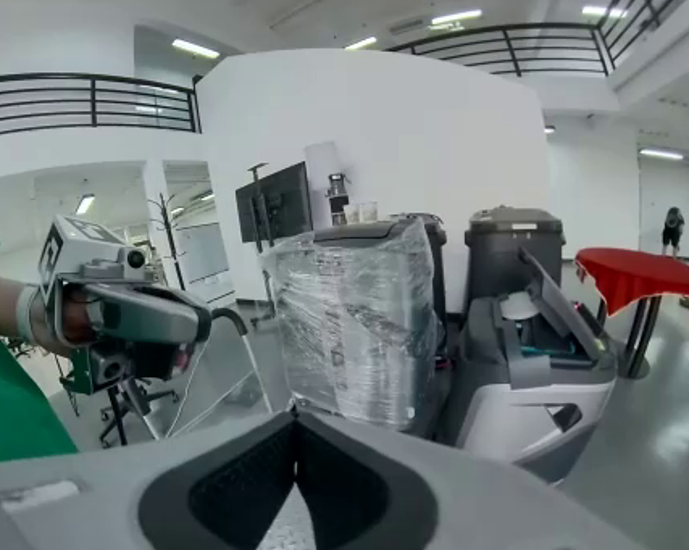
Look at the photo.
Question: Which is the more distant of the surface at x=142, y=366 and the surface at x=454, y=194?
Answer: the surface at x=454, y=194

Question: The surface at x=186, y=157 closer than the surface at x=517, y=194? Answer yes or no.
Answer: no

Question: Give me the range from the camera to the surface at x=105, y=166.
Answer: 1.94 m

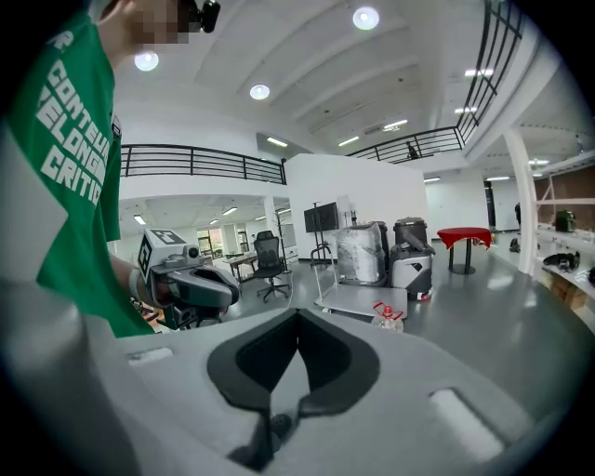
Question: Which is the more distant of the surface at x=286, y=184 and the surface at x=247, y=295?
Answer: the surface at x=286, y=184

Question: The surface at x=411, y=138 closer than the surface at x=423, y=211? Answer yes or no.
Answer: no

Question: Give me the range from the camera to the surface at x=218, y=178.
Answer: 2.95 m

